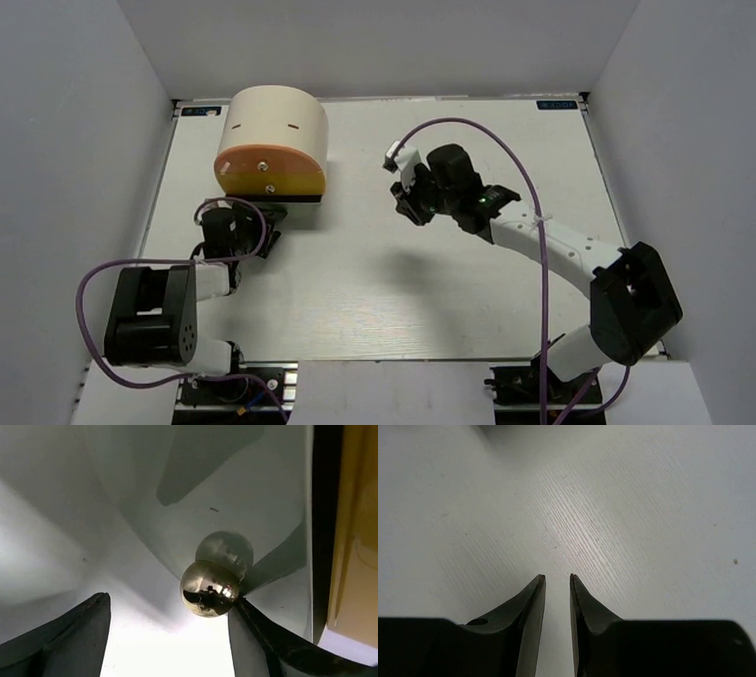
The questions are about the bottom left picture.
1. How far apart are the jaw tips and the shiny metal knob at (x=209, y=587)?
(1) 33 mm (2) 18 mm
(1) 33 mm
